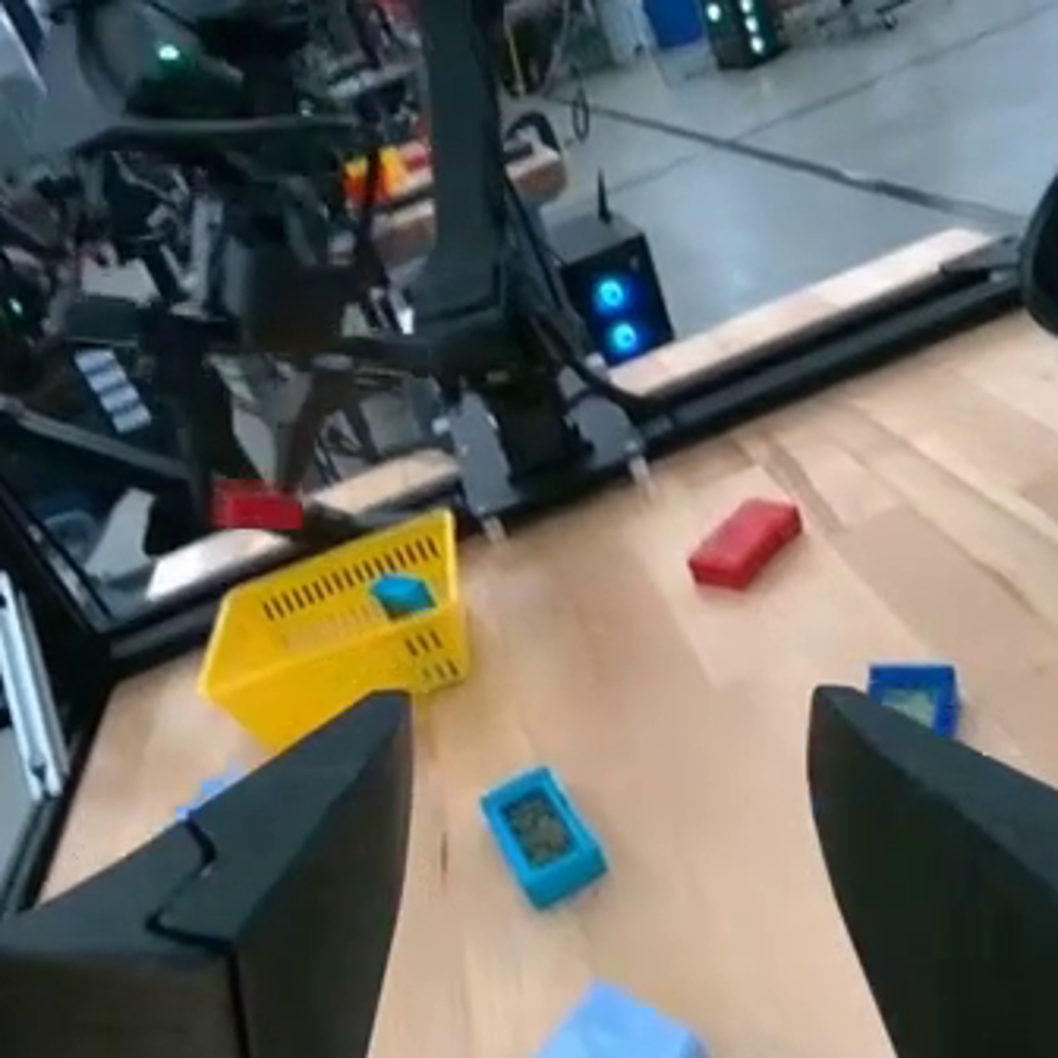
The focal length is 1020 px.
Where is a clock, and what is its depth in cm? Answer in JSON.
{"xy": [552, 854], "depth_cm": 42.2}
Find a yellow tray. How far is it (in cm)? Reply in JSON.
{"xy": [329, 665], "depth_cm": 54.8}
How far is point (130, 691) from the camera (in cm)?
71.3
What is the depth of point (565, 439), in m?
0.707
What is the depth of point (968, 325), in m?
0.708
